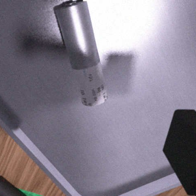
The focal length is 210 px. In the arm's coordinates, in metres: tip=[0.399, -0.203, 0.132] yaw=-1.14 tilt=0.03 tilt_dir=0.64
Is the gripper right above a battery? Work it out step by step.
Battery: pixel (83, 52)
Spot straight below the gripper: (69, 70)
Gap right in the image ≈ 0.009 m
Gap up in the image ≈ 0.021 m
Image right, in the arm's axes = (cos(yaw), sin(yaw)) = (cos(-1.14), sin(-1.14)) = (0.418, -0.909)
Image up, in the arm's axes = (-sin(yaw), cos(yaw)) = (0.909, 0.418)
Move = gap right * image right + gap up * image up = 0.009 * (0.418, -0.909) + 0.021 * (0.909, 0.418) = (0.023, 0.001) m
New position = tip + move = (0.399, -0.203) + (0.023, 0.001) = (0.422, -0.202) m
Distance to move = sqrt(0.023^2 + 0.001^2) = 0.023 m
Lined up (within 0.02 m)? 0.023 >= 0.02, so no
